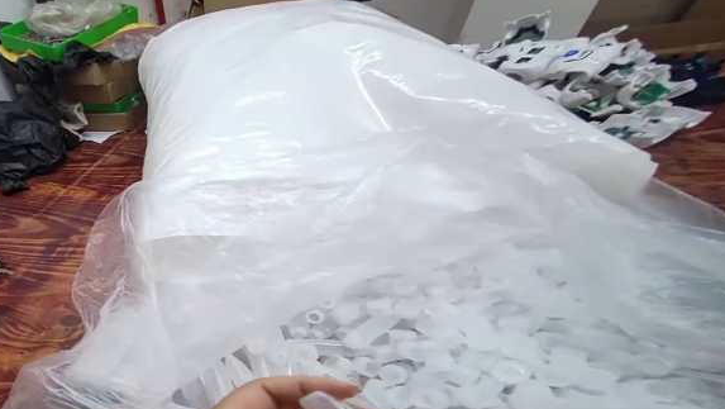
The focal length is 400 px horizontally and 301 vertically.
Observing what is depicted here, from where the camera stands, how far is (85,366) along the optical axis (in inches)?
8.22

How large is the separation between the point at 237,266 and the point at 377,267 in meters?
0.107

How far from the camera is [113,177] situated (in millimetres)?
625

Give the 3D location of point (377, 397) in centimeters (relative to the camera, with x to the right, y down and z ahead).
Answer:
(1.9, 18.3, 29.5)

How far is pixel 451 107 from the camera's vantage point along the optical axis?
466 mm

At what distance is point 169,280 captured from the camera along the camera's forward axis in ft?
0.962

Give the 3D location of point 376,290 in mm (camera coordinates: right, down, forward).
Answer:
(17, 100, 390)

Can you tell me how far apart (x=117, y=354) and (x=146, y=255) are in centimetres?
10.8

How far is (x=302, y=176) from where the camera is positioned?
38.3 cm

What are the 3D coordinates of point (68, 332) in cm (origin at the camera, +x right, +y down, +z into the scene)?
(-27.4, 15.8, 31.0)

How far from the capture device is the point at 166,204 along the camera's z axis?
0.328 meters

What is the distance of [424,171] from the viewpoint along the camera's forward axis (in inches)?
15.52

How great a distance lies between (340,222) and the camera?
1.013 ft

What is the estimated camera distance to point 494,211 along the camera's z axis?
421mm
